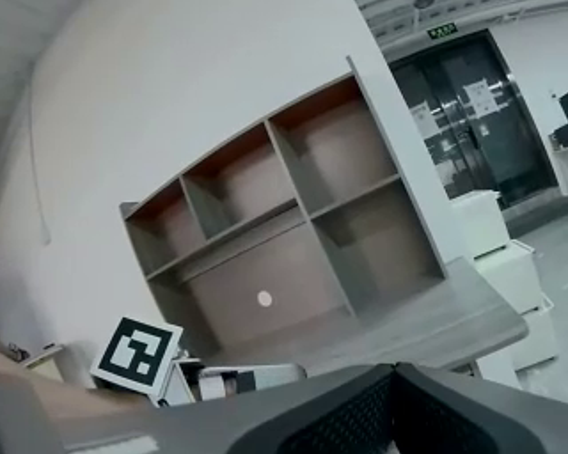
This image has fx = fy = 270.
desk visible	YES.
